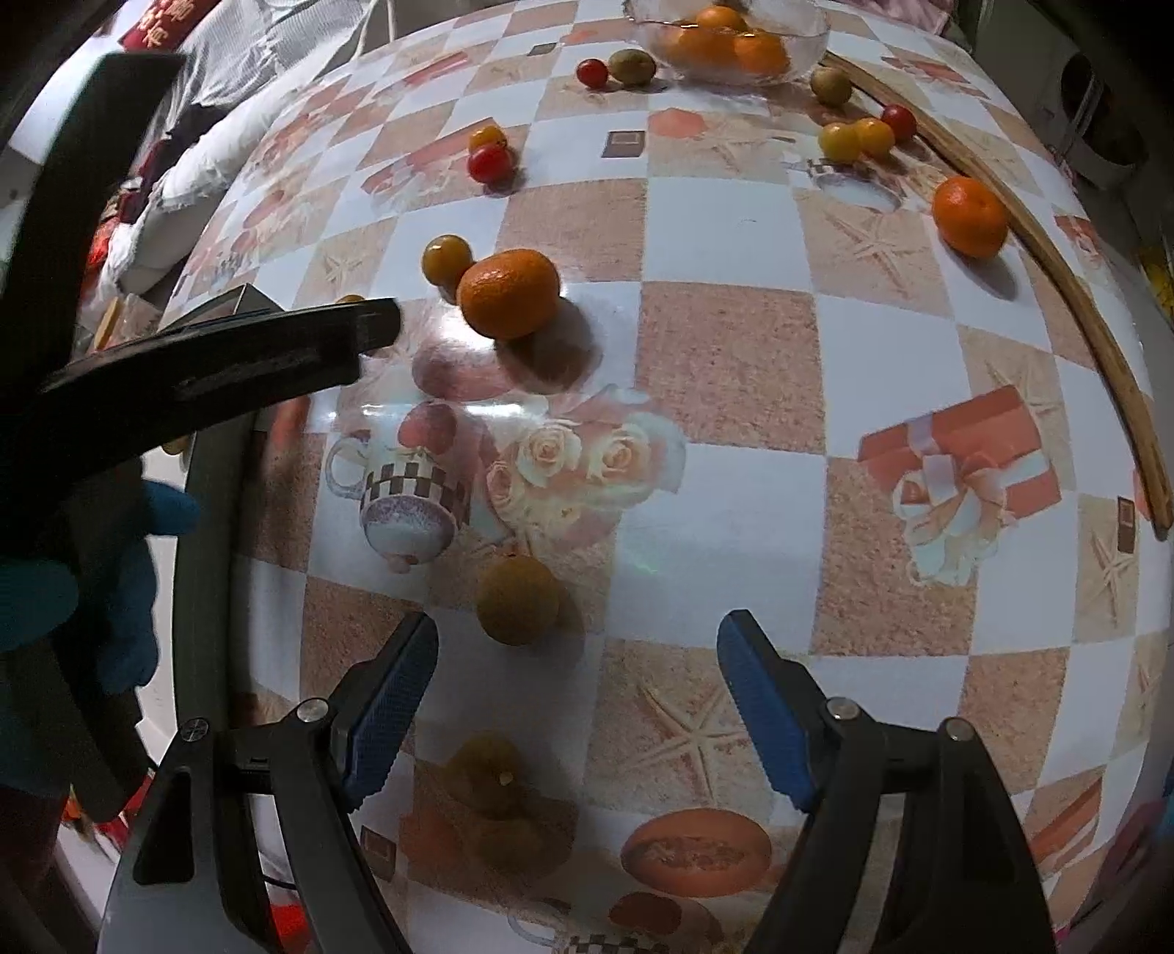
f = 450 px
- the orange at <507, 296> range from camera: 134 mm
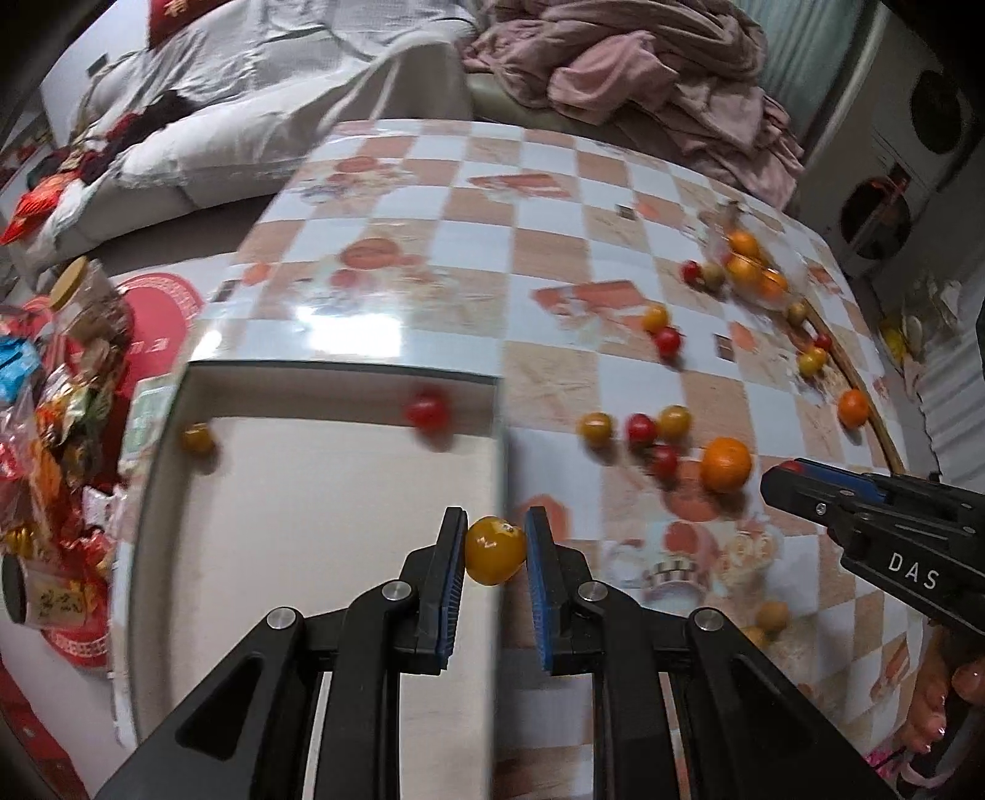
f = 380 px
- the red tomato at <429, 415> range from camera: 205 mm
